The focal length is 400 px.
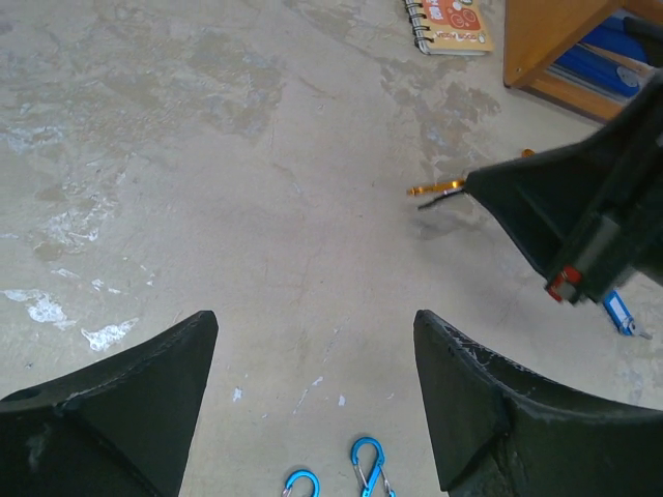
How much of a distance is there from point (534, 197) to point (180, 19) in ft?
0.942

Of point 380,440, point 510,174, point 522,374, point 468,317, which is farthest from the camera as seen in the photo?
point 468,317

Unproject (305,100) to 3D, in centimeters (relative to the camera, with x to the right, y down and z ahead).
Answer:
(-2.6, -12.2, 32.5)

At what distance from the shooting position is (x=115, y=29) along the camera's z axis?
0.289 metres

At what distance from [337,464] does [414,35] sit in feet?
1.216

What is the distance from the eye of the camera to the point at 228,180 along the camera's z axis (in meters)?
0.289

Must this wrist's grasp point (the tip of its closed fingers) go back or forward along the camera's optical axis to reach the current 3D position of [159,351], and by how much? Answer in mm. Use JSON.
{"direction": "back", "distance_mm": 49}

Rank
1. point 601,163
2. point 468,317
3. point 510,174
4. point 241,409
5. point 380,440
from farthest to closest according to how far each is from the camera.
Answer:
point 468,317, point 380,440, point 241,409, point 510,174, point 601,163

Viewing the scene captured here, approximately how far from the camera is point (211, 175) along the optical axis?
28.7 centimetres

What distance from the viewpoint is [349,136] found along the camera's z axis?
330mm

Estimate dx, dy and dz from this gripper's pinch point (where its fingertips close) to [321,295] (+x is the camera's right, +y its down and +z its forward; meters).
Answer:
(-0.003, 0.007, 0.144)

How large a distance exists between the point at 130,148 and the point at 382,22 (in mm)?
252

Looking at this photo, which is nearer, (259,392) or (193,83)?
(259,392)

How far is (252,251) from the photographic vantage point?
283 mm

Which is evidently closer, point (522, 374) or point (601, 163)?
point (522, 374)

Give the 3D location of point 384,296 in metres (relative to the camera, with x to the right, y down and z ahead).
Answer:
(0.037, 0.034, 0.307)

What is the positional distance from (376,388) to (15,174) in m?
0.275

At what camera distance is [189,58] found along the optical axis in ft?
0.990

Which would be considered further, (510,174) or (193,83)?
(193,83)

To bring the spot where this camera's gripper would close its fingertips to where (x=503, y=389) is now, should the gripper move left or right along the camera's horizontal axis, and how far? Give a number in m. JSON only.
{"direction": "right", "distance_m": 0.040}

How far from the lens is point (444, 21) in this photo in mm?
379

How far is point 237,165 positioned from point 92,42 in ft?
0.432

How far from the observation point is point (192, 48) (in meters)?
0.304

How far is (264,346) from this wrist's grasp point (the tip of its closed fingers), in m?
0.135

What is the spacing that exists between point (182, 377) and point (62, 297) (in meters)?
0.177

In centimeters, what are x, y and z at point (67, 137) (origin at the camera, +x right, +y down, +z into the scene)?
(-17.7, -7.6, 26.2)

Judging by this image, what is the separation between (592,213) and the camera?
0.532 feet
